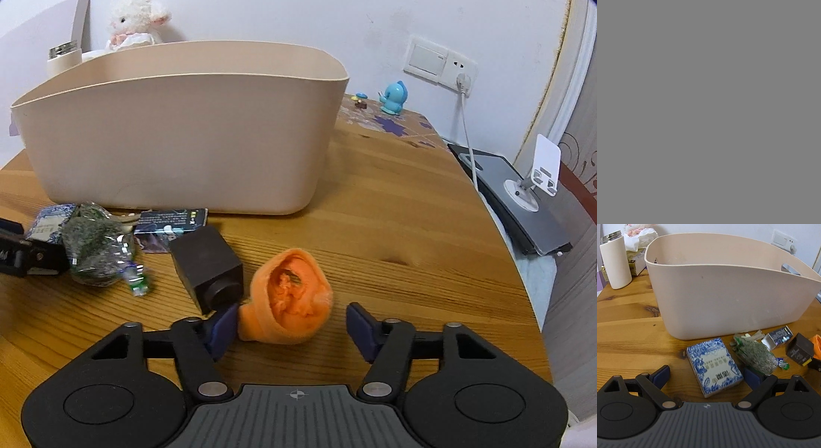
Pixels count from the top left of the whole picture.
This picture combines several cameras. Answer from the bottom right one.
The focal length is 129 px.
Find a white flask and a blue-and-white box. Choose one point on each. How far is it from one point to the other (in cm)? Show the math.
White flask: pixel (616, 260), depth ≈ 21.1 cm
Blue-and-white box: pixel (714, 365), depth ≈ 14.6 cm
Offset in the image plane ≈ 30.9 cm
Depth offset = 21.1 - 14.6 = 6.5 cm
Distance = √(offset in the image plane² + depth offset²) = √(30.9² + 6.5²) = 31.6 cm
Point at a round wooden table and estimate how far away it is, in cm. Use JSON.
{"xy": [620, 336], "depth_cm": 18.4}
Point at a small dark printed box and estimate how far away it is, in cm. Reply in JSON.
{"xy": [778, 336], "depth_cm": 18.0}
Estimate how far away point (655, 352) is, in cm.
17.4
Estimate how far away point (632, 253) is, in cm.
27.5
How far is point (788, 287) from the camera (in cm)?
12.7
